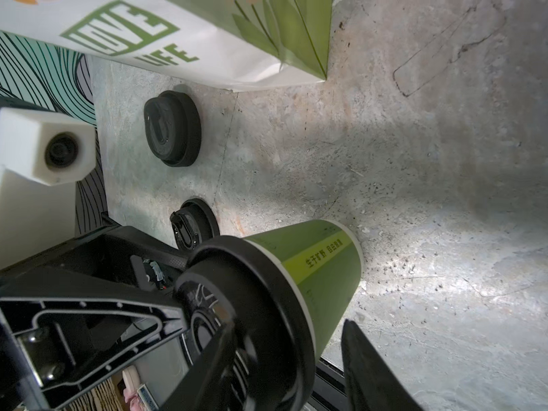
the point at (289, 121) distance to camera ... 206 millimetres.
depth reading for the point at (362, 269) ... 182 millimetres.
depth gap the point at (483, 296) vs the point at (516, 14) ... 28 millimetres.
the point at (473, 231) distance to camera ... 133 millimetres.
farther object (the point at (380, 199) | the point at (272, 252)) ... The point at (380, 199).
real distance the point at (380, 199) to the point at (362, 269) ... 55 millimetres.
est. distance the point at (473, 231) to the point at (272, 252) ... 122 millimetres.
